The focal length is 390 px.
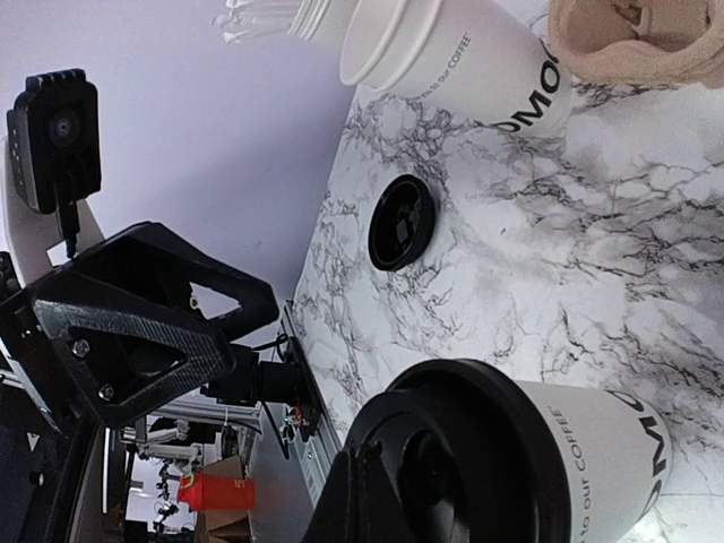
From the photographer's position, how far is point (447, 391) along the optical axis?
0.093 metres

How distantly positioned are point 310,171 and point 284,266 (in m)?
0.186

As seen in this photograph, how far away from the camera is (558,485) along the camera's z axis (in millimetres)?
70

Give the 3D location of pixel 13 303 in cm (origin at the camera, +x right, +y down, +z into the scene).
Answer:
(-13.3, 1.4, 11.3)

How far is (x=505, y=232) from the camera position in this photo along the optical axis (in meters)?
0.243

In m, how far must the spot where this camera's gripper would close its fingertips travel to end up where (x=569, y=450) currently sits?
0.056

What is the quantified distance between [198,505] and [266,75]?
0.883 metres

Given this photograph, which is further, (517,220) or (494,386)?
(517,220)

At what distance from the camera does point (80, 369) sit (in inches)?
4.76

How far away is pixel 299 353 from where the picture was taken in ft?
1.976

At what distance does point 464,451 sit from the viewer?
0.076m

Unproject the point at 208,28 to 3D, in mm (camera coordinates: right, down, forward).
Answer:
(-247, -409, 551)

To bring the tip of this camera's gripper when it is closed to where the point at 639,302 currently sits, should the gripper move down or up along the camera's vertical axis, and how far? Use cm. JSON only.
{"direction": "up", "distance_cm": 3.6}

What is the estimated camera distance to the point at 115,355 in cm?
13.0

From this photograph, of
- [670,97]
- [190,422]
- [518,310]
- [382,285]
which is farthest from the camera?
[190,422]

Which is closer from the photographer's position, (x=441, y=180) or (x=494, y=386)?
(x=494, y=386)

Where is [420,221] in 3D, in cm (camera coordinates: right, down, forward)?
(5.5, -3.8, 31.2)

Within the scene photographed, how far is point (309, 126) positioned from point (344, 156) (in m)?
0.113

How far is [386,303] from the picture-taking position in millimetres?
379

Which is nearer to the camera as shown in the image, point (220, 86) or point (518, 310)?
point (518, 310)

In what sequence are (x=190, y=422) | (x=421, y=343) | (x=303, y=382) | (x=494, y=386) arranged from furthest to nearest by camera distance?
1. (x=190, y=422)
2. (x=303, y=382)
3. (x=421, y=343)
4. (x=494, y=386)

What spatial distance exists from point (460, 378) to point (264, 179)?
2.072 feet

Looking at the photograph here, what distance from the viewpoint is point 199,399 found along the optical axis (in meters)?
0.795

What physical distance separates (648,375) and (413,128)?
1.089ft

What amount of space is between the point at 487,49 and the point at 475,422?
0.571ft

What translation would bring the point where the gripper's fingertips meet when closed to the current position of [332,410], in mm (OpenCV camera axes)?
(-26, 121, 361)

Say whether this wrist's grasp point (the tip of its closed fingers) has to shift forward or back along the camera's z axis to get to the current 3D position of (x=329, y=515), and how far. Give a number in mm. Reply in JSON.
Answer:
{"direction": "back", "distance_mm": 29}
